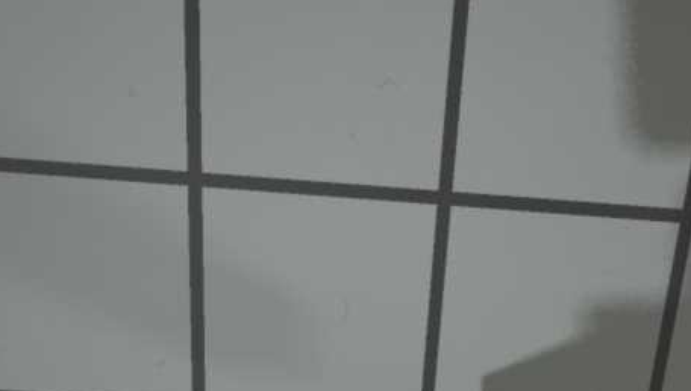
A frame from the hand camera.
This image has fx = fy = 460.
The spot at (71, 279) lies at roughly 106 millimetres from the camera.
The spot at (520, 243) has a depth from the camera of 91 millimetres.
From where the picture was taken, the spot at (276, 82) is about 97 millimetres away.
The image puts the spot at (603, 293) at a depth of 89 millimetres.
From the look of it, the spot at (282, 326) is 100 millimetres from the camera.
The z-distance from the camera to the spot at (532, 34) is 89 millimetres.
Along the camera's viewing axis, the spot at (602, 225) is 89 millimetres out.
